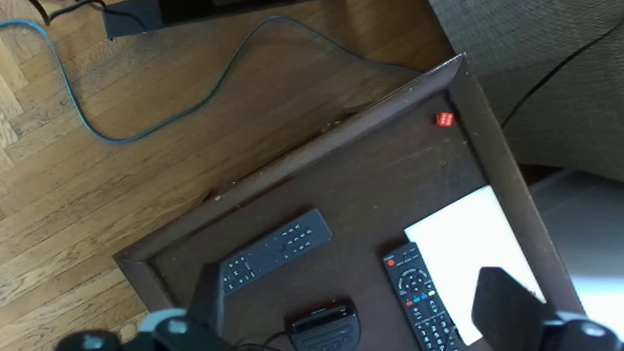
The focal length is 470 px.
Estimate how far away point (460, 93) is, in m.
0.58
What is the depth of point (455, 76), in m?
0.57
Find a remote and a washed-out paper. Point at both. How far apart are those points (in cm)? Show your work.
Remote: at (284, 249), depth ≈ 61.1 cm
Washed-out paper: at (476, 253), depth ≈ 63.1 cm
Gap across the image ≈ 25.9 cm
Depth gap = 63.1 − 61.1 = 2.0 cm
Straight-line distance = √(gap across the image² + depth gap²) = √(25.9² + 2.0²) = 26.0 cm
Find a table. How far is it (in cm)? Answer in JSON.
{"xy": [389, 179], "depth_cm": 61.4}
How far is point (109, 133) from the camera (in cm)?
125.2
